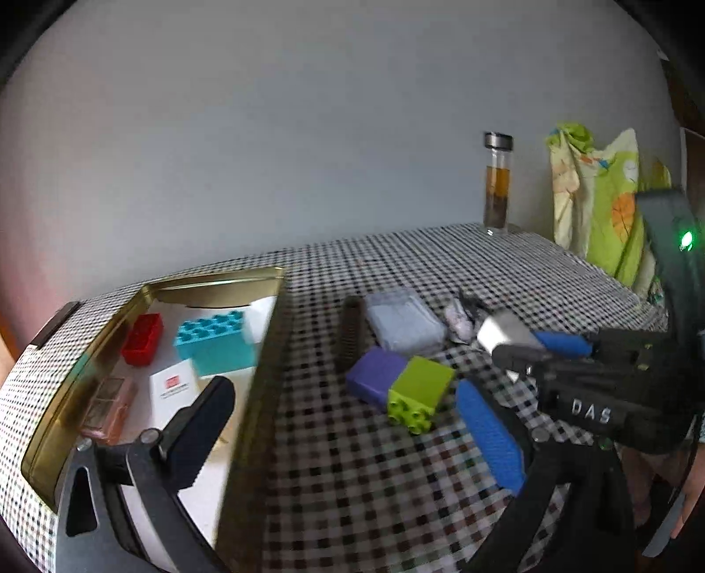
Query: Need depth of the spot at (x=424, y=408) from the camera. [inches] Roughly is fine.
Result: Estimated at 6in.
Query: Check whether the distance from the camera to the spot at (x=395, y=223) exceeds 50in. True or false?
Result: false
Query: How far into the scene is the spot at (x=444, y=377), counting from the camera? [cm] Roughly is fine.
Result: The depth is 16cm.
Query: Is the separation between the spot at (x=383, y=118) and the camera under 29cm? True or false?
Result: false
